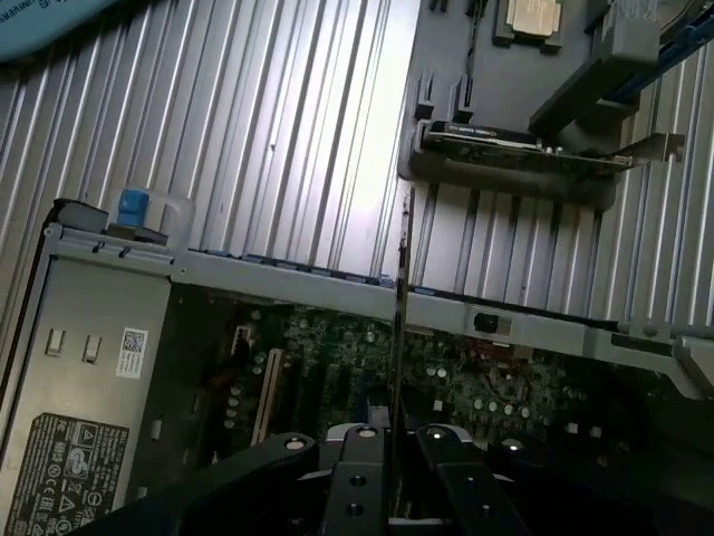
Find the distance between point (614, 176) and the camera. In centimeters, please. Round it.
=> 36 centimeters
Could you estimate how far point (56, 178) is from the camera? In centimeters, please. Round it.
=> 40 centimeters
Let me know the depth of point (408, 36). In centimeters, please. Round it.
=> 42 centimeters
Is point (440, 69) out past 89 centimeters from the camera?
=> No
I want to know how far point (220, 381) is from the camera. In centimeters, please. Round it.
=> 31 centimeters
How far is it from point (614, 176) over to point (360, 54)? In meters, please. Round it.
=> 0.25 meters
